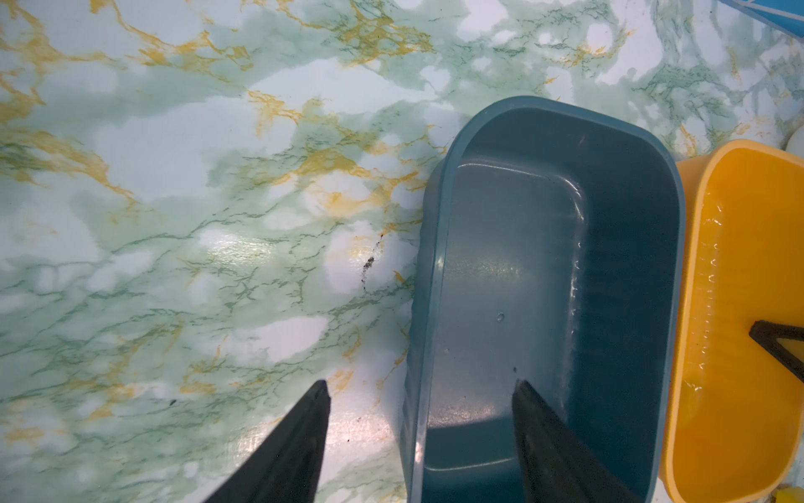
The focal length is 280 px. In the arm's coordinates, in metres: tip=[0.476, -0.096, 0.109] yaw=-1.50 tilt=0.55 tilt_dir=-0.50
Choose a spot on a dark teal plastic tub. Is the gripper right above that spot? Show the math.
Dark teal plastic tub: at (548, 269)
Going straight down, the gripper lands at: (370, 315)
Error right in the picture ≈ 0.137 m
Error up in the picture ≈ 0.023 m
Picture right, in the arm's axes = (cos(yaw), sin(yaw)) = (cos(-1.50), sin(-1.50)) = (0.071, -0.997)
Picture up, in the arm's axes = (-sin(yaw), cos(yaw)) = (0.997, 0.071)
Move = error right × picture right + error up × picture up = 0.137 × (0.071, -0.997) + 0.023 × (0.997, 0.071) = (0.033, -0.135) m
New position = tip + move = (0.476, -0.096) + (0.033, -0.135) = (0.509, -0.231) m
Distance to move = √(0.033² + (-0.135)²) = 0.139 m
Lined up (within 0.02 m)? 0.139 ≥ 0.02, so no
